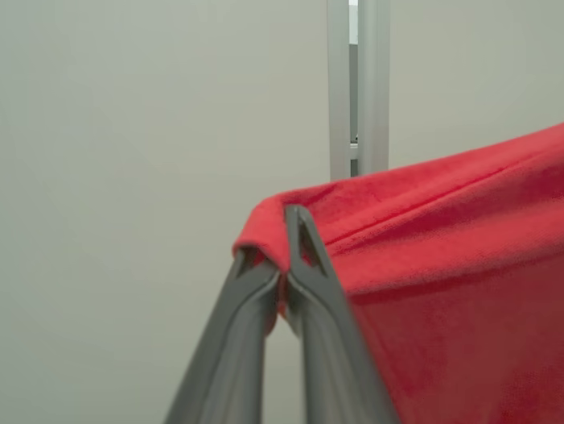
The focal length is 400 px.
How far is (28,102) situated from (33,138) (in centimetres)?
3.6

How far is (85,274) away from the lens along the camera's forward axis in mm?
417

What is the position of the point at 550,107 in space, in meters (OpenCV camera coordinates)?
(0.354, -0.137, 0.512)

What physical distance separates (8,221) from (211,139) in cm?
23.2

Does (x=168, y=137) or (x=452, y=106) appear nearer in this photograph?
(x=168, y=137)

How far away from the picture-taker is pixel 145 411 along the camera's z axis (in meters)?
0.452

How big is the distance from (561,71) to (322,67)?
325 mm

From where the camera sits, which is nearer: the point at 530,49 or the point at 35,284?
the point at 35,284

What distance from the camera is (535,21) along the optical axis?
48.3cm

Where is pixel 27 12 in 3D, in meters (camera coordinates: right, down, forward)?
(-0.252, -0.198, 0.366)

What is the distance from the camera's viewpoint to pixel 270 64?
0.428 m

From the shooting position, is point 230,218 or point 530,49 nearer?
point 230,218

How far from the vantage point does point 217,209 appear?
17.29 inches

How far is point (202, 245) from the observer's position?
440mm

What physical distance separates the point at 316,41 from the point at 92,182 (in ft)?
0.953

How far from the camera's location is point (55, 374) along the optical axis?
16.65 inches

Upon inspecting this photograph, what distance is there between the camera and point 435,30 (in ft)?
1.512

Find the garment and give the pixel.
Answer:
(527, 259)
